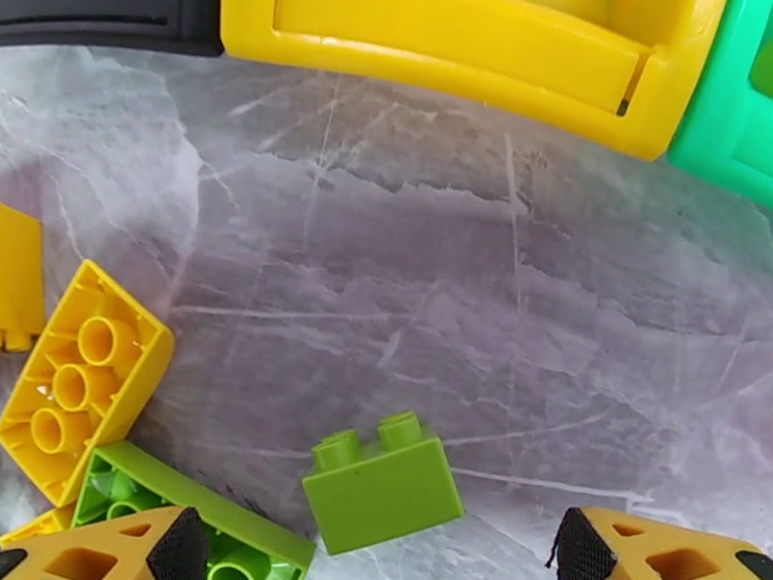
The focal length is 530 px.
To set a sponge in the same half of the image as the part of the yellow bin @ column 530, row 15, should the robot put it in the right or left half?
[1] left [2] right
Answer:
[2]
Pushing it away from the image centre, which direction does the yellow bin @ column 530, row 15 go: left or right?
[1] left [2] right
Answer:
[2]
